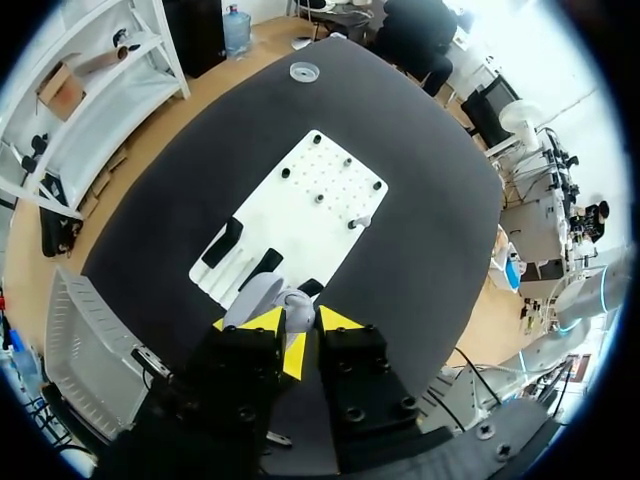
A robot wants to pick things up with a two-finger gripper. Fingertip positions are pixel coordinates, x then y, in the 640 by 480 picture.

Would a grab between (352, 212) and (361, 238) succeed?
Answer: Yes

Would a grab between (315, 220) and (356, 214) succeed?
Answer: No

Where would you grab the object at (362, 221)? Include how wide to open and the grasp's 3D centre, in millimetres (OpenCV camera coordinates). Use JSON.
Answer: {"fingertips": [[355, 213], [357, 236]], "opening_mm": 35, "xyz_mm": [70, -12, 297]}

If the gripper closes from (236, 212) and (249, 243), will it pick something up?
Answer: Yes

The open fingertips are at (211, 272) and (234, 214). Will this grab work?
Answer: Yes

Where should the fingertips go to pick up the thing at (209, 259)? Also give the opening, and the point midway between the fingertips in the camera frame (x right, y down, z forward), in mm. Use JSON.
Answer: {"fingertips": [[213, 234], [237, 255]], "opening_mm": 44, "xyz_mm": [-106, 15, 260]}

